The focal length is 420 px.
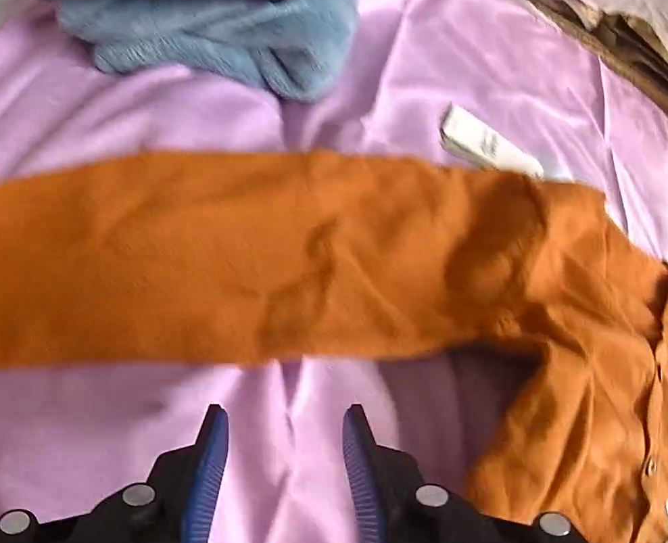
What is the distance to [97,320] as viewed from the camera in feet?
0.429

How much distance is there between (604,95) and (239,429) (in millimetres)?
506

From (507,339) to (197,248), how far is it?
0.463 feet

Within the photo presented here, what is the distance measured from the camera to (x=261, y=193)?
0.559 ft

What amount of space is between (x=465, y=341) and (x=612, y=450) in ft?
0.382

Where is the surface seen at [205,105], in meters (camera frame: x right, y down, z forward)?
(-0.067, -0.093, 0.207)

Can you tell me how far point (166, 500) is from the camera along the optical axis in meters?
0.070

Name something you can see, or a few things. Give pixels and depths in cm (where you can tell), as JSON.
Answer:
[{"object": "orange knit cardigan", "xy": [595, 356]}, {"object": "pink bedspread", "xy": [85, 452], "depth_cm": 11.0}]

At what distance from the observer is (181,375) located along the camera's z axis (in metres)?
0.136

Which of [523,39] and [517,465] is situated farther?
[523,39]

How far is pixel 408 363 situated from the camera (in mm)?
179

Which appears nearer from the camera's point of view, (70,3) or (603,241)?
(70,3)

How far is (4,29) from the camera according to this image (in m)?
0.198

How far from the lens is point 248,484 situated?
0.130 metres

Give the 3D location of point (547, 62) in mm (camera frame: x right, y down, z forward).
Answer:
(243, -236, 375)

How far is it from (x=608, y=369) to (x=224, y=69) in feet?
0.909

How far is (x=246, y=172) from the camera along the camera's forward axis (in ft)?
0.582

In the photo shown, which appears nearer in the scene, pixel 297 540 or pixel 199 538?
pixel 199 538
